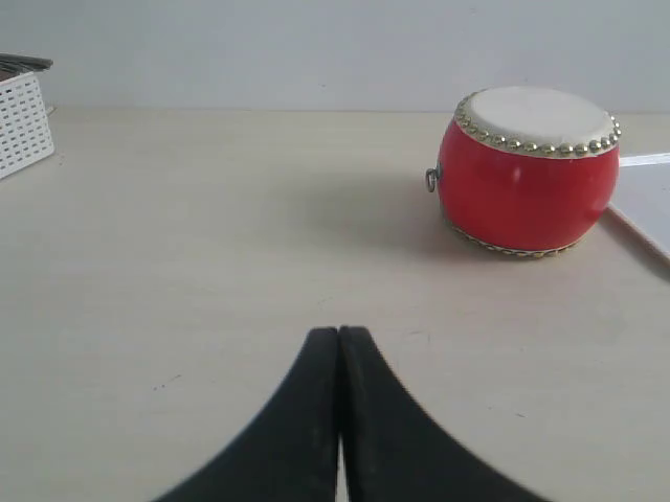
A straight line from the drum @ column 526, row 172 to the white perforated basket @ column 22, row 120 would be 19 inches long.
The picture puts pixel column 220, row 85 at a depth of 26 inches.
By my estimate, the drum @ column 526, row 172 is 15 inches from the camera.
